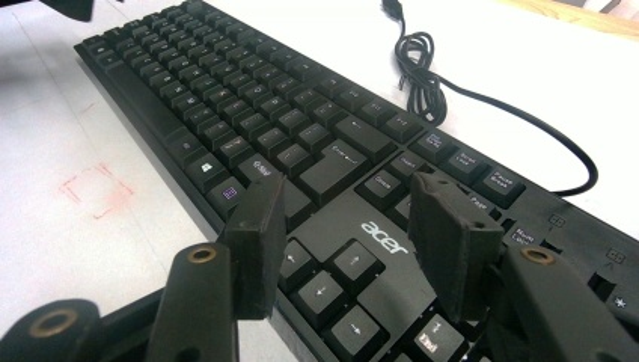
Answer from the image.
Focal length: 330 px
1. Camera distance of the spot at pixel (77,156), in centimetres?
21.4
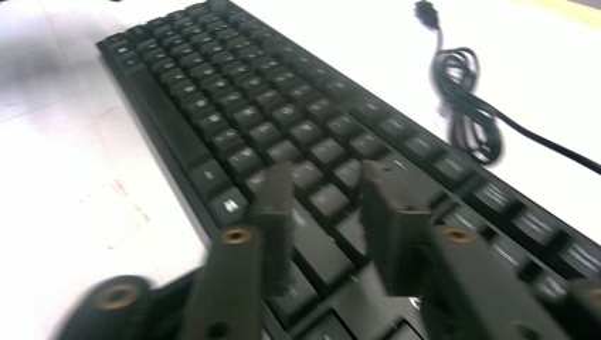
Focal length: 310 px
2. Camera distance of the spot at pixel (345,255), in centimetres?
12.8
